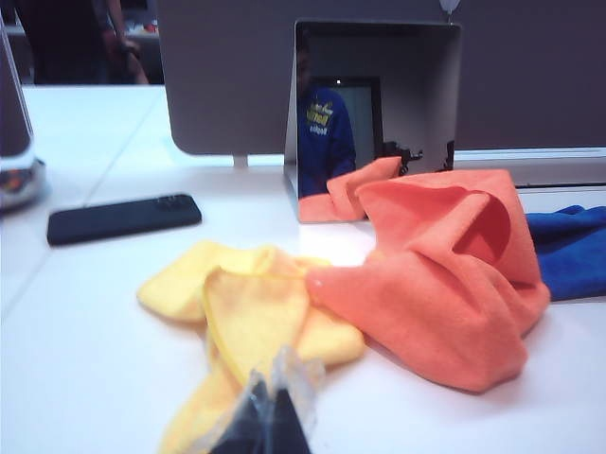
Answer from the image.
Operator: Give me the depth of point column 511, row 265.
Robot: It's roughly 36.0 centimetres from the lens.
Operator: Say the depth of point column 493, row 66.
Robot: The depth is 68.9 centimetres.
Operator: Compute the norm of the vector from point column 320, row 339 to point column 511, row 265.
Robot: I'd say 17.3 centimetres.
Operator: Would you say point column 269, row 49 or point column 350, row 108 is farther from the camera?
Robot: Point column 269, row 49.
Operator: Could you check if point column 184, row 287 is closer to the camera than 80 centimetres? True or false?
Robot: true
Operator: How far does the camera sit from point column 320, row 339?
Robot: It's roughly 31.8 centimetres from the lens.
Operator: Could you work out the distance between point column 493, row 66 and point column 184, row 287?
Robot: Roughly 59.4 centimetres.
